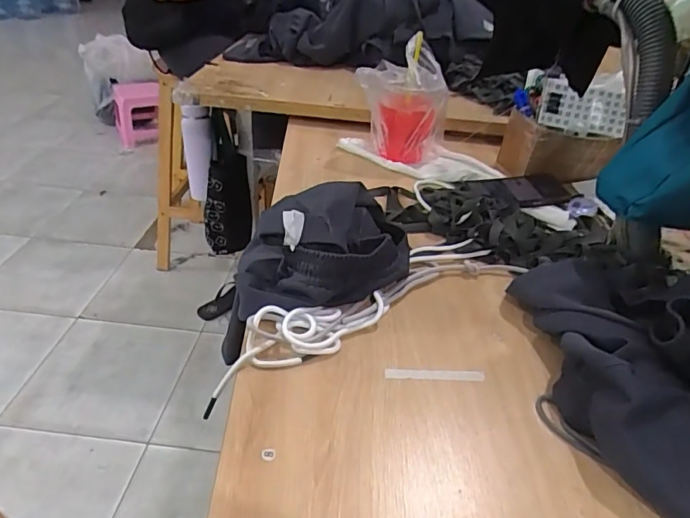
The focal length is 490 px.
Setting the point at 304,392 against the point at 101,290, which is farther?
the point at 101,290

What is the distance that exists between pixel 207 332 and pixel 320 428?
47.87 inches

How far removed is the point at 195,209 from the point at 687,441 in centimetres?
154.6

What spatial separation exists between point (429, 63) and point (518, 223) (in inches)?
13.27

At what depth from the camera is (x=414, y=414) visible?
45.2cm

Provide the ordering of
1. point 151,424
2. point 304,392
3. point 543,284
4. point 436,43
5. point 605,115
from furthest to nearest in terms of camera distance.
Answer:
point 151,424 > point 436,43 > point 605,115 > point 543,284 > point 304,392

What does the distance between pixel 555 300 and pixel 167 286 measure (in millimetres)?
1503

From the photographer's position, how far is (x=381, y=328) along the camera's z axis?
534 mm

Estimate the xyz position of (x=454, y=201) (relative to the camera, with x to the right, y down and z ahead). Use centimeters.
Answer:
(16.0, -8.4, 72.1)

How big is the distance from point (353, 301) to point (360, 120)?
560mm

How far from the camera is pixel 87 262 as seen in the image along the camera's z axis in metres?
1.822

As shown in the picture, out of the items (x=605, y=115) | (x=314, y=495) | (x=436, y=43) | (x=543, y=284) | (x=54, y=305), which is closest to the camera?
(x=314, y=495)

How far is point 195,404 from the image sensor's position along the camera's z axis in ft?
4.495

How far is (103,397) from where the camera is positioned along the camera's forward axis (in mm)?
1357

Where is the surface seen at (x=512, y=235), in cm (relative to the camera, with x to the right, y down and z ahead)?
(21.8, -3.1, 64.3)

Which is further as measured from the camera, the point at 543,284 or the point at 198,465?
the point at 198,465

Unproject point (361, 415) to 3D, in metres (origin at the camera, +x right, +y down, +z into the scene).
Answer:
(0.015, 0.141, 0.446)

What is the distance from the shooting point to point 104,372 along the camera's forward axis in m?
1.440

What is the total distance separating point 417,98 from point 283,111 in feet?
1.026

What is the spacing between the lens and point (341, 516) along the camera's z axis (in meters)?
0.369

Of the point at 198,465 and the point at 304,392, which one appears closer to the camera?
the point at 304,392

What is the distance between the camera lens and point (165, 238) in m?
1.854

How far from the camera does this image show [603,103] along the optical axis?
0.780 metres
